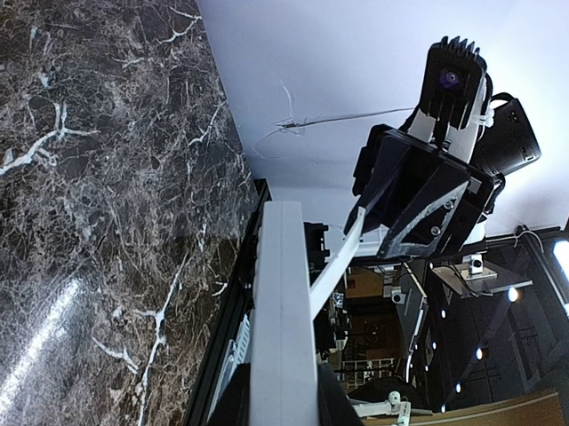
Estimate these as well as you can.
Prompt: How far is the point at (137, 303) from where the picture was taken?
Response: About 28.0 centimeters from the camera.

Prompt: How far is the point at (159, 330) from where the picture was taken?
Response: About 30.6 centimeters from the camera.

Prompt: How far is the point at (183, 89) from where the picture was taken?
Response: About 40.8 centimeters from the camera.

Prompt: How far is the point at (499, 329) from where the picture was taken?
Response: About 339.0 centimeters from the camera.

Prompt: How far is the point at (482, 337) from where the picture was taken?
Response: About 365.0 centimeters from the camera.

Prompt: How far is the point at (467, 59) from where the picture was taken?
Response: About 13.1 centimeters from the camera.

